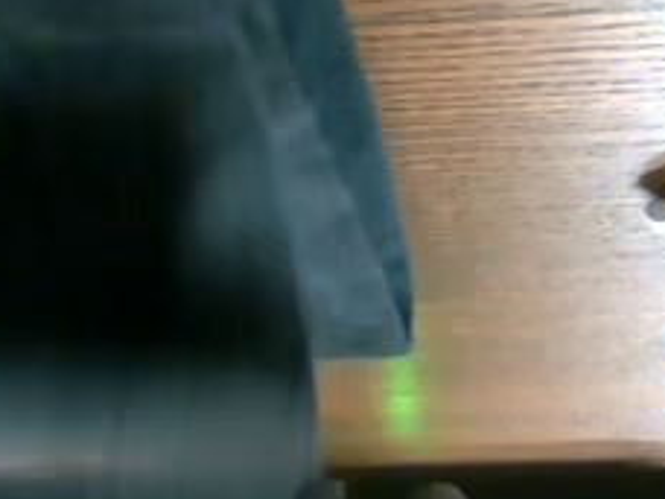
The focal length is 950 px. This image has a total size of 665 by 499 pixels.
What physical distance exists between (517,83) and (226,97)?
0.041 metres

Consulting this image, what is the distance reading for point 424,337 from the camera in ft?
0.720

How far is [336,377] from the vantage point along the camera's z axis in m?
0.245

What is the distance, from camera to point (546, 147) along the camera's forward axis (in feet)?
0.479

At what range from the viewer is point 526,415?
27.0cm

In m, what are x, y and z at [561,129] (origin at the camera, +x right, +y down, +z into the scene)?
(0.035, -0.018, 0.141)

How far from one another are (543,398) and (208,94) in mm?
157

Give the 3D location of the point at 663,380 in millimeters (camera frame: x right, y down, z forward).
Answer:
(85, 33, 241)

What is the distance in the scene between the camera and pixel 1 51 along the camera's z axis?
0.125 m

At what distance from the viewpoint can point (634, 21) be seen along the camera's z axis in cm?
11.9

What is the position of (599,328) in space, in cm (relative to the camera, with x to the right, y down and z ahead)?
(6.0, 1.7, 21.0)

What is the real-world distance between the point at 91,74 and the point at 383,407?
0.159 m

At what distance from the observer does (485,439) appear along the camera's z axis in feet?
0.960

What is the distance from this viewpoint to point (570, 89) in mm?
132

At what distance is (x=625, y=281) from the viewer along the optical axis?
18.8cm

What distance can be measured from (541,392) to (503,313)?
55 mm
